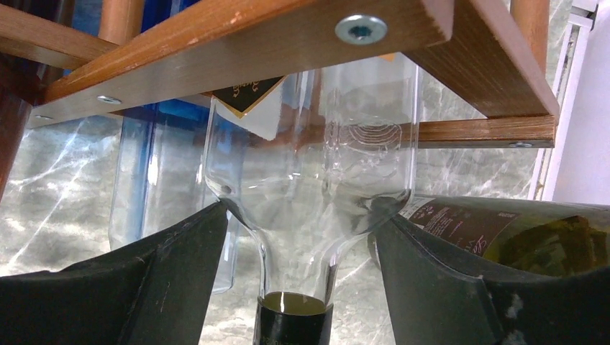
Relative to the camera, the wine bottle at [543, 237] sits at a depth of 9.7 centimetres.
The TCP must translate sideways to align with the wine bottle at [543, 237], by 7.9 centimetres right.
